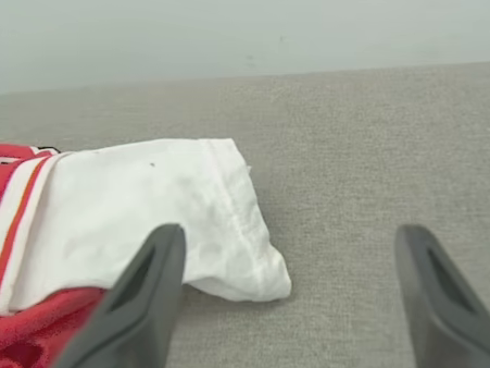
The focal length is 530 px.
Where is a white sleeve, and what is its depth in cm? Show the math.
Location: (125, 189)
Edge pixels: (32, 226), (261, 218)
Size in pixels = sqrt((261 - 32)**2 + (226 - 218)**2) = 229 px
True size ~ 9.8 cm
Depth = focal length * true size / size in pixels = 530 * 9.8 / 229 = 22.7 cm
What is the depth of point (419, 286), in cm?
8.9
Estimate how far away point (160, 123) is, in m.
0.380
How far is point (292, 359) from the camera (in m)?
0.215
